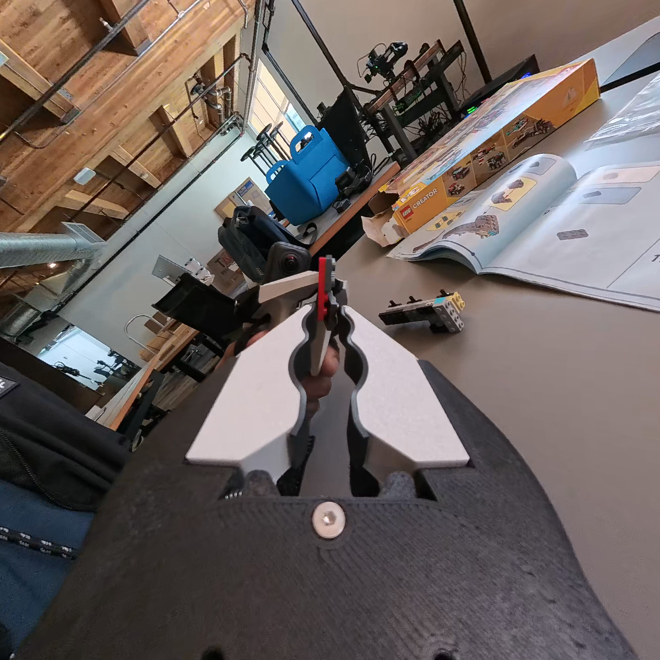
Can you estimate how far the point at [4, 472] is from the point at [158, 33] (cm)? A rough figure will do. They're about 532 centimeters apart.
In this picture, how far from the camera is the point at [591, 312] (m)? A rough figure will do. Close to 0.17 meters.
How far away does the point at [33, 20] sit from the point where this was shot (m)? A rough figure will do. It's 2.57 meters away.
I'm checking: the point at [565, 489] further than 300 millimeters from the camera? No.
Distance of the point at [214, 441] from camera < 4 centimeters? No.
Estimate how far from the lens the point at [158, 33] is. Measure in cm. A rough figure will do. I'd estimate 344 centimeters.
